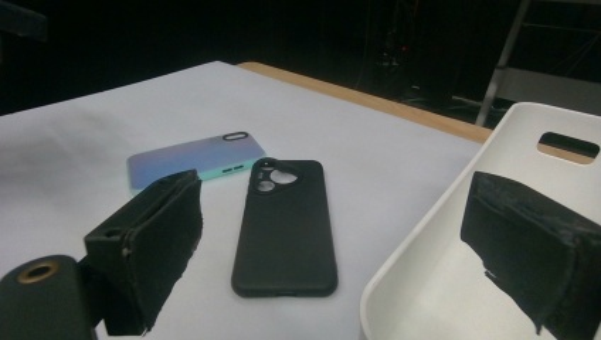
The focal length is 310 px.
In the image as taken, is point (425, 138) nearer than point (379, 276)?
No

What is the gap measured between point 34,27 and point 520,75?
1719 mm

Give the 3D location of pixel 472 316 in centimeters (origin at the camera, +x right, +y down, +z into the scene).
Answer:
(11.5, 9.8, 20.4)

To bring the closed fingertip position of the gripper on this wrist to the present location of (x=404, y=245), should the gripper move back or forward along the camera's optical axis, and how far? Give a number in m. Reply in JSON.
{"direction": "forward", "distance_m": 0.023}

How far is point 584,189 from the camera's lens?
0.884 feet

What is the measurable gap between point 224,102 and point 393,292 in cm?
42.3

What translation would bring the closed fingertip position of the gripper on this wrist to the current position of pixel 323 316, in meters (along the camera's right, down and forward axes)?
(0.007, 0.093, 0.095)

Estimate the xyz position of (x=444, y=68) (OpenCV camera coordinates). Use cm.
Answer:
(79.5, -55.3, 168.7)

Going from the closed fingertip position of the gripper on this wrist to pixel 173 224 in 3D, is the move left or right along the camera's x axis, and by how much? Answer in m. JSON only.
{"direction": "left", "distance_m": 0.040}

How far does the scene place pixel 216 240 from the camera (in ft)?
0.863

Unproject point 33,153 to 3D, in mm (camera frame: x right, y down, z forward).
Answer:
(-324, -19, 372)

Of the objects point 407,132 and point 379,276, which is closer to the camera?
point 379,276

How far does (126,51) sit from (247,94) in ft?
2.631

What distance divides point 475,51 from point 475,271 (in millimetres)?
2067

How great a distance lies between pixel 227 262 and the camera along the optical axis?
24.3cm

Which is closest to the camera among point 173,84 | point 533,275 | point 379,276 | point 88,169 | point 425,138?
point 533,275

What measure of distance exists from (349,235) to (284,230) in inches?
2.25

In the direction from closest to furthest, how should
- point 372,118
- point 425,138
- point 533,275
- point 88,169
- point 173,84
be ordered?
point 533,275, point 88,169, point 425,138, point 372,118, point 173,84

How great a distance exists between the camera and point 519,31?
1343 millimetres

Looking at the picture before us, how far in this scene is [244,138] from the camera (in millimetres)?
397

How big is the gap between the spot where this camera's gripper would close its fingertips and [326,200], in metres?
0.181

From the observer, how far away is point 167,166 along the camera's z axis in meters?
0.350

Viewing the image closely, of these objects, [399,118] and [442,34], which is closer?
[399,118]

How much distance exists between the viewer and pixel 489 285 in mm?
223

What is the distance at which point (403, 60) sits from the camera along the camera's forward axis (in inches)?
77.01

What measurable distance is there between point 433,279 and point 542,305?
0.175 m

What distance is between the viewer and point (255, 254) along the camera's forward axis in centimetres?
23.9
